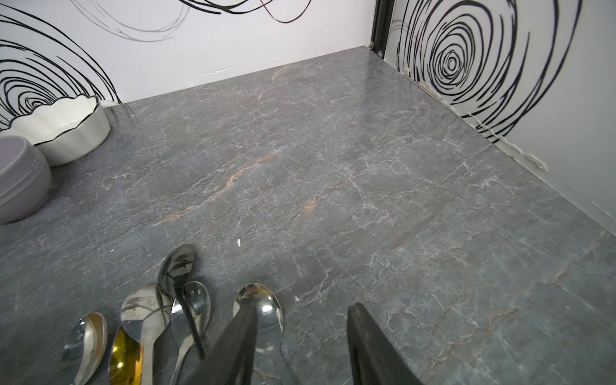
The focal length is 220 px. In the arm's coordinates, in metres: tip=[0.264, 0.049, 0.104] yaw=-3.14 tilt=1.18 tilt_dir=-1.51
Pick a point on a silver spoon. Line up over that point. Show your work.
Silver spoon: at (266, 311)
Where the gripper would land: (319, 348)
Offset right in the picture ~ -0.043 m
Offset up in the picture ~ 0.024 m
Picture right, in the arm's axes = (cos(yaw), sin(yaw)) = (cos(-3.14), sin(-3.14)) = (-1.000, -0.002)
Picture up, in the arm's axes = (-sin(yaw), cos(yaw)) = (0.002, -1.000)
Move = offset right * picture right + offset up * picture up = -0.043 * (-1.000, -0.002) + 0.024 * (0.002, -1.000) = (0.043, -0.024) m
Target = tip + move = (0.264, 0.049) + (0.043, -0.024) = (0.307, 0.025) m
Distance to move = sqrt(0.043**2 + (-0.024)**2) = 0.049 m
Lined up to begin with (within 0.02 m)? 0.049 >= 0.02, so no
